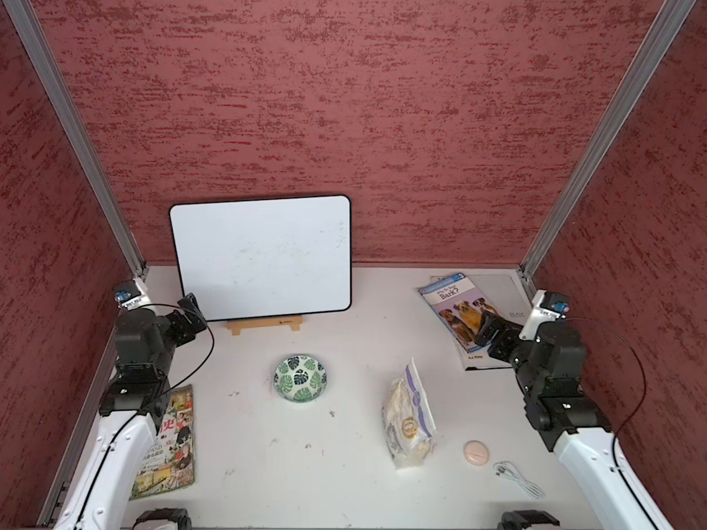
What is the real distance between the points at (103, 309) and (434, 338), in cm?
87.9
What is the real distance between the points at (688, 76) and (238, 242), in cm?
92.7
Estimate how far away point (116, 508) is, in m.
0.454
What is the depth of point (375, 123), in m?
0.929
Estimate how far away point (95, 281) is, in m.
1.051
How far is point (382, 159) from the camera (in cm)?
99.8
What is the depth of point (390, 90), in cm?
87.1
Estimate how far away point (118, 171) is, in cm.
103.4
